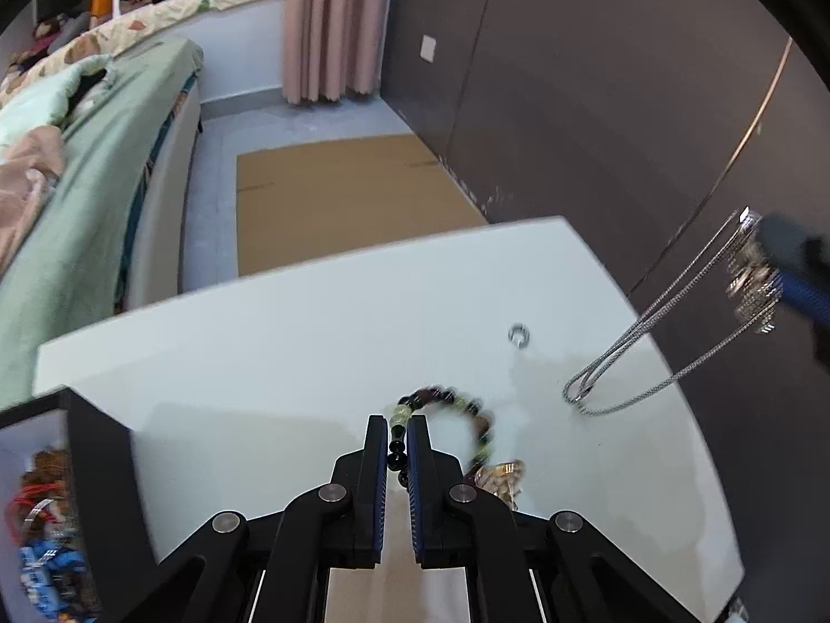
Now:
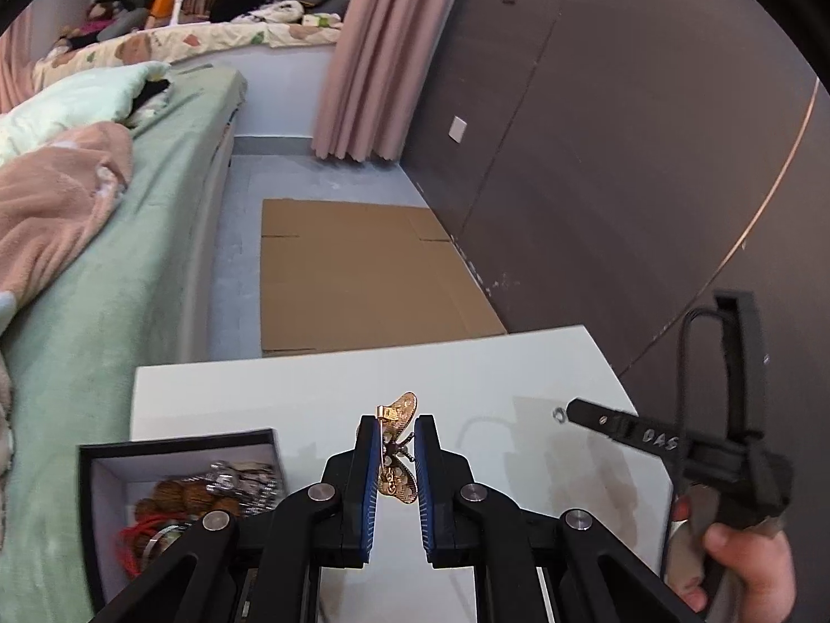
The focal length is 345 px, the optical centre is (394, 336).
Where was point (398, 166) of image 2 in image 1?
[378, 98]
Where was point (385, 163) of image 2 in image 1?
[363, 96]
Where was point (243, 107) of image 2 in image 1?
[203, 73]
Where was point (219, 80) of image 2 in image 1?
[167, 53]
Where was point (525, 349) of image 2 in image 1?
[469, 250]
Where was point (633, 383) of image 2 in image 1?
[648, 294]
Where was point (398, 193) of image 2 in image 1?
[380, 124]
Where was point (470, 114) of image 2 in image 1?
[437, 31]
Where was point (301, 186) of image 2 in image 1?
[276, 135]
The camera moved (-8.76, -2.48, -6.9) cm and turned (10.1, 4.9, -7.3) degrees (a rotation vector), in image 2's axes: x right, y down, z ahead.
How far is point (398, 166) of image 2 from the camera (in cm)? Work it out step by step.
Same point in image 1: (378, 98)
Lens distortion: too large to triangulate
Estimated depth ~ 158.7 cm
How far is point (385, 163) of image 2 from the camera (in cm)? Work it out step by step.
Same point in image 1: (363, 96)
Lens distortion: too large to triangulate
Estimated depth ~ 159.2 cm
